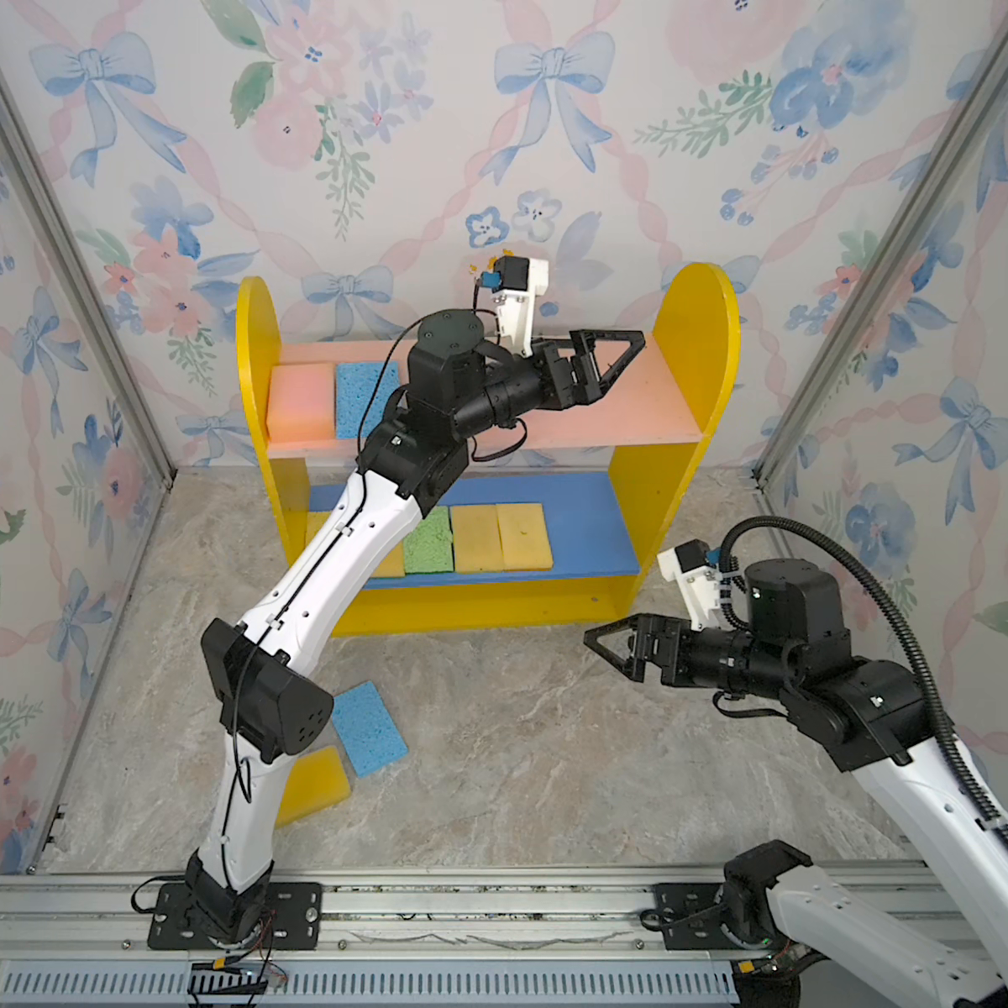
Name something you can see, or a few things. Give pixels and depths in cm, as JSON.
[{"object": "small yellow sponge", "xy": [524, 539], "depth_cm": 92.2}, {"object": "pink orange sponge", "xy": [304, 395], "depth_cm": 70.5}, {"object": "pale yellow sponge underneath", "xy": [478, 543], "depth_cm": 91.7}, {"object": "aluminium mounting rail frame", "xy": [393, 934], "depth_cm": 74.6}]
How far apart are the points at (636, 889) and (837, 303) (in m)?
0.923
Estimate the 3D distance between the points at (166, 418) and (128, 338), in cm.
17.1
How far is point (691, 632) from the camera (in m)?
0.614
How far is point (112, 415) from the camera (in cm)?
108.4
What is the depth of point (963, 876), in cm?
42.9
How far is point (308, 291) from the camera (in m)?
0.981
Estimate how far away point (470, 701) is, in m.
0.933
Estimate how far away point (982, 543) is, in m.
0.781
